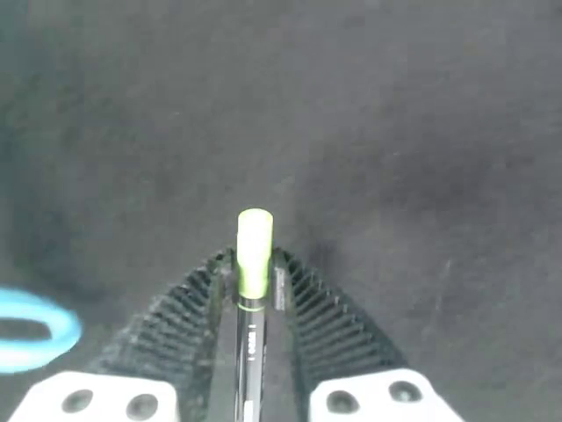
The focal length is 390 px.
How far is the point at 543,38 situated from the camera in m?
0.110

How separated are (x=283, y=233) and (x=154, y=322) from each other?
66 millimetres

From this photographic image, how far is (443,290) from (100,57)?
0.486 feet

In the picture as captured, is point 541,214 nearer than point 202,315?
No

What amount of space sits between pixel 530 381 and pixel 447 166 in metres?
0.122

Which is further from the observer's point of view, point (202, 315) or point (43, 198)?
point (43, 198)

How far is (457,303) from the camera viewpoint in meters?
0.162

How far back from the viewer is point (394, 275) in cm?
15.7

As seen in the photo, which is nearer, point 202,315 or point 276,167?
point 202,315

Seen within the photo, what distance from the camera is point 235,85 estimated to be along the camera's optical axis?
123 mm

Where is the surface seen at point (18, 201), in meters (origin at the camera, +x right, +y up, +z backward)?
(-0.102, 0.004, -0.150)

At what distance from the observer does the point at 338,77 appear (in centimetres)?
11.9

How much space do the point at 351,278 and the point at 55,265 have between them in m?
0.123

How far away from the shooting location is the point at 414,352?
0.588ft

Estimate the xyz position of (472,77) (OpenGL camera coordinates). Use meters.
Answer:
(0.054, 0.039, -0.117)

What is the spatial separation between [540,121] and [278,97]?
8.1 cm

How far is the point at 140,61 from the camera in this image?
0.396ft

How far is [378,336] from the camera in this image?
0.093 meters

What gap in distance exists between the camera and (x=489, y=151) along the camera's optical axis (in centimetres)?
12.8

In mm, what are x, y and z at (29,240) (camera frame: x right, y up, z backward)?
(-105, -12, -160)

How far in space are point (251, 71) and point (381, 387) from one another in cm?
9.2
